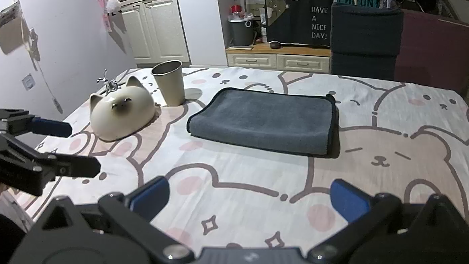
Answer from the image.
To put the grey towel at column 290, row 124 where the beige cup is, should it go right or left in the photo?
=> left
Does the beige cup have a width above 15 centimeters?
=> no
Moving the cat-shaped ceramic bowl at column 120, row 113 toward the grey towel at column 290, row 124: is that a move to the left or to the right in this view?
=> right
